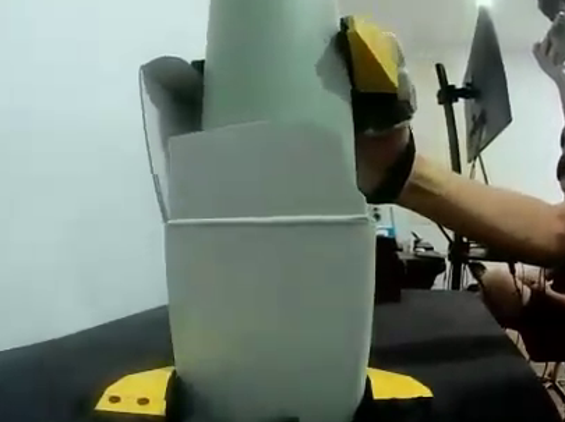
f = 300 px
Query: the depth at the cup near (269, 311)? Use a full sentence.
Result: From the lens, the cup near (269, 311) is about 81 mm away.
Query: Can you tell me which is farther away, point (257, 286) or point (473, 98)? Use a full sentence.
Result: In this photo, of point (257, 286) and point (473, 98), the more distant one is point (473, 98).
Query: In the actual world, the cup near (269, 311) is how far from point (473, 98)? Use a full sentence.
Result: A string stretched from the cup near (269, 311) to point (473, 98) would measure 1020 mm.
